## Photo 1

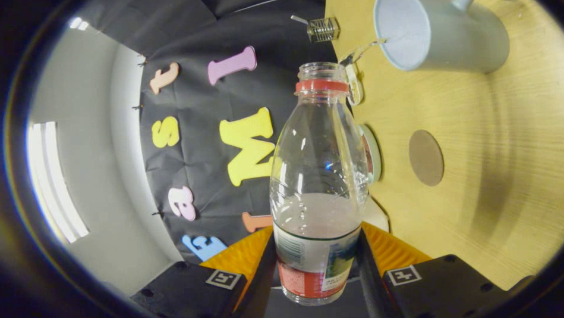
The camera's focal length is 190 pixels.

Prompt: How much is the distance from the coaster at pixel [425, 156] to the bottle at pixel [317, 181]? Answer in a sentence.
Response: I'd say 33.2 cm.

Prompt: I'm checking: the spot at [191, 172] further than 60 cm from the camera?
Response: yes

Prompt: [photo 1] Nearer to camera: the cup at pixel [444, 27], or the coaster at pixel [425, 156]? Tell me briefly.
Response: The cup, I think.

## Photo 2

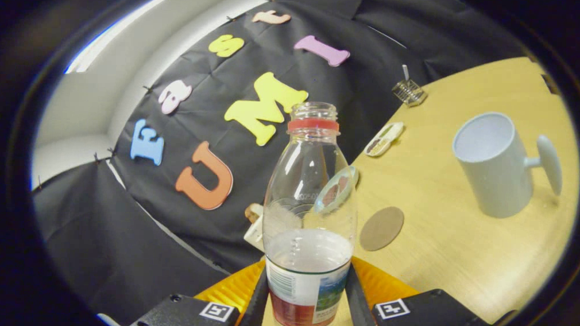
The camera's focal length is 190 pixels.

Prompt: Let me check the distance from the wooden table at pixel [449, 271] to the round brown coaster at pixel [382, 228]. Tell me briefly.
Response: approx 18.7 cm

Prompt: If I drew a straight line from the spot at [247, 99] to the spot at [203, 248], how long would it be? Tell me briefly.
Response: Close to 91.9 cm.

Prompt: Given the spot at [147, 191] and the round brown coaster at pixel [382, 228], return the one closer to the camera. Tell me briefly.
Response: Looks like the round brown coaster at pixel [382, 228].

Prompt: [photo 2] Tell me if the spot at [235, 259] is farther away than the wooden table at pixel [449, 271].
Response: yes

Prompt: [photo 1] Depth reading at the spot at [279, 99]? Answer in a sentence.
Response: The spot at [279, 99] sits about 84.7 cm away.

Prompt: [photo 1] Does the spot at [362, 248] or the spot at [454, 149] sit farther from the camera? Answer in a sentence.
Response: The farther one is the spot at [454, 149].

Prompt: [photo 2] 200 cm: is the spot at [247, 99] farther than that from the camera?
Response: no

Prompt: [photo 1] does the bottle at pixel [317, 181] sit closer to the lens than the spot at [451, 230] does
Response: yes

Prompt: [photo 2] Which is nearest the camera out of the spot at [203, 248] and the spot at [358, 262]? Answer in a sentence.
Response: The spot at [358, 262] is the nearer one.

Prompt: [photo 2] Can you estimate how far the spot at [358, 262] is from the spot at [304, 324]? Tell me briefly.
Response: roughly 7.1 cm

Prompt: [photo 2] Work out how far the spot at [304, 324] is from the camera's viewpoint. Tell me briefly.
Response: 8.6 cm.

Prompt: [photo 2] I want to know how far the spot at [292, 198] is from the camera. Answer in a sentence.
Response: I'd estimate 9.8 cm.

